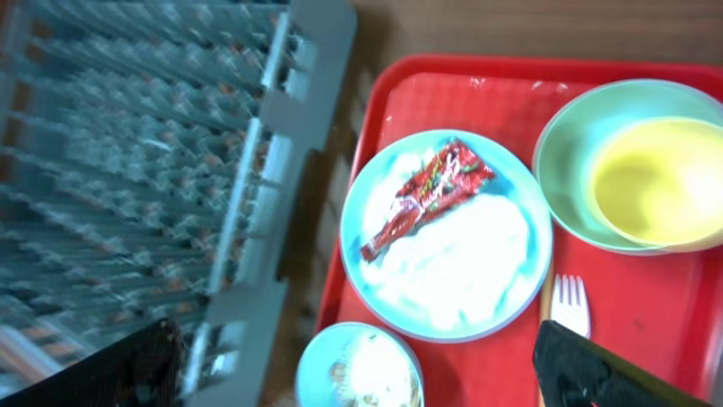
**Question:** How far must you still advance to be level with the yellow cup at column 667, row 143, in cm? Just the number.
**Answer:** 13.7

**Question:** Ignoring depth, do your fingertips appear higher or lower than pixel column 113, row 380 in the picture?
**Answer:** higher

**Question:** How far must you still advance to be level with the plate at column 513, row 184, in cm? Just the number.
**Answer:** 20.8

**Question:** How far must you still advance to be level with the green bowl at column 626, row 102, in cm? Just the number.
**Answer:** 20.0

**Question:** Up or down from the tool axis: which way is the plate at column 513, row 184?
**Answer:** down

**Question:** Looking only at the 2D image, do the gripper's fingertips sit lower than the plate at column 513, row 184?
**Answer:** yes

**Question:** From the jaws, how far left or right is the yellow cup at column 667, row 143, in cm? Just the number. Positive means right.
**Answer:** 18.0

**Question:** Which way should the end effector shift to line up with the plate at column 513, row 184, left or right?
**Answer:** right

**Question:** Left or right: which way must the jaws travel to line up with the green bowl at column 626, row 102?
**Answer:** right

